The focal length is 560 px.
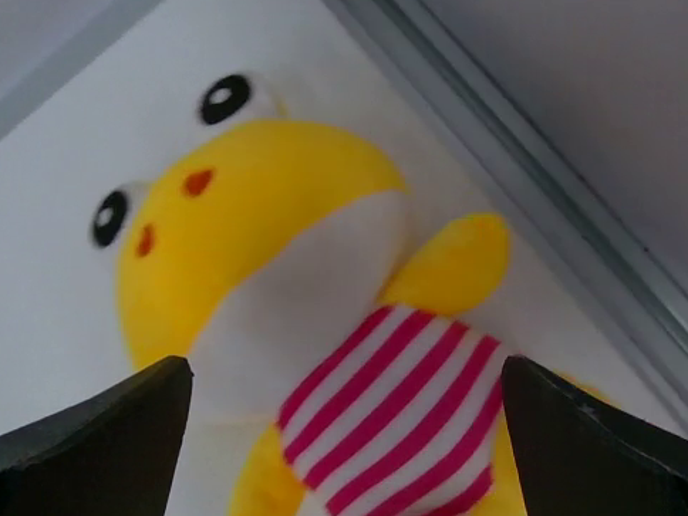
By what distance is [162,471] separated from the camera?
12.5cm

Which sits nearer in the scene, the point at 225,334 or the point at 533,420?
the point at 533,420

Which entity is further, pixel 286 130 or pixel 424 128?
pixel 424 128

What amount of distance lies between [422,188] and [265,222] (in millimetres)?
100

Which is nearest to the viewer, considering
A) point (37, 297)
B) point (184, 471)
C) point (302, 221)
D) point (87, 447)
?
point (87, 447)

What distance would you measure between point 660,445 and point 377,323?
0.10 m

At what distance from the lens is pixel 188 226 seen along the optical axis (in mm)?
172

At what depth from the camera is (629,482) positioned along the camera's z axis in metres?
0.08

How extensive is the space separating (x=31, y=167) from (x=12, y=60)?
5.8cm

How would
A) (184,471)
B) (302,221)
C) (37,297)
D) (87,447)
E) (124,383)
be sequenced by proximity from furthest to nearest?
(37,297) > (184,471) > (302,221) > (124,383) > (87,447)

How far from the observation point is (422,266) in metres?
0.18

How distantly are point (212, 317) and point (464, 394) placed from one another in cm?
7.8

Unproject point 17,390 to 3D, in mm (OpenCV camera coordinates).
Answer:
(-158, 64, 269)

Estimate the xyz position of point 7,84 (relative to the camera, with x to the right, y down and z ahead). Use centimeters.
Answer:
(-17.8, -9.2, 30.3)

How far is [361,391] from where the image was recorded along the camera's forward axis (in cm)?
16.8

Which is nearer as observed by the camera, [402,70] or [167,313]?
[167,313]

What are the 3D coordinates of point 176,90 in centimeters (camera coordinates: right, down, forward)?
(-8.1, -8.2, 27.8)

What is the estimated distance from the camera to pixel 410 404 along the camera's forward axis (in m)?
0.16

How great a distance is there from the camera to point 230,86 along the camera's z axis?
221 millimetres

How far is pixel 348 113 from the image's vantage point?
258 millimetres

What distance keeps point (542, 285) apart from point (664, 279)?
0.181 feet

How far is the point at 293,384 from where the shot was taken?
17.5 centimetres

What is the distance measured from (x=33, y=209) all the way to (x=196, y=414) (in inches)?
6.42
